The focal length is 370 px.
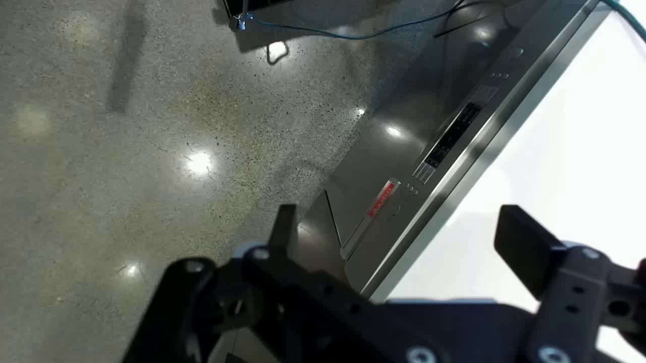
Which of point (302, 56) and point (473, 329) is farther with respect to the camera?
point (302, 56)

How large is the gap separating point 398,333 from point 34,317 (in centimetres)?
184.2

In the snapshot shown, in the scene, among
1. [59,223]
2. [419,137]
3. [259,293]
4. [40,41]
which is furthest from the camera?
[59,223]

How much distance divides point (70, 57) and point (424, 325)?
146.6 cm

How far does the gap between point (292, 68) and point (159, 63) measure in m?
0.44

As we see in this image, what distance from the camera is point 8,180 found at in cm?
128.6

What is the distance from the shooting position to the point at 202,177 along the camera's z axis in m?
1.34

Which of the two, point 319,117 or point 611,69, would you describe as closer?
point 611,69

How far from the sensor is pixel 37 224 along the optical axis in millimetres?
1340

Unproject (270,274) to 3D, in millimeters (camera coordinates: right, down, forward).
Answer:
(-15, 26, 105)

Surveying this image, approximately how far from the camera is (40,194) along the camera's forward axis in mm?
1311

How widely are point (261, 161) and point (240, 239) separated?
31.5 cm

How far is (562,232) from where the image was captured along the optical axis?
52.4 cm

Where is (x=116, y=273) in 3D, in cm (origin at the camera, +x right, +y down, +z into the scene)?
(-79.4, 34.5, 141.4)

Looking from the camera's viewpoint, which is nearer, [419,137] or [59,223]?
[419,137]

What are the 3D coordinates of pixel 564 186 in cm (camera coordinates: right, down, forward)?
(32.8, 0.5, 50.8)

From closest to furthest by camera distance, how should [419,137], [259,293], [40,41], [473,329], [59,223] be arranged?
[473,329], [259,293], [419,137], [40,41], [59,223]

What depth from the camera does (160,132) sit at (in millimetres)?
1288

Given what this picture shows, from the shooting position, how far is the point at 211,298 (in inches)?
4.04

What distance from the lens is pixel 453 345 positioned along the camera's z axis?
0.269 feet

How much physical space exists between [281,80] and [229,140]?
0.28 metres

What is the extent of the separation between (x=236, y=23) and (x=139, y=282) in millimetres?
1029

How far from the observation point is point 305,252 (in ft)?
3.35
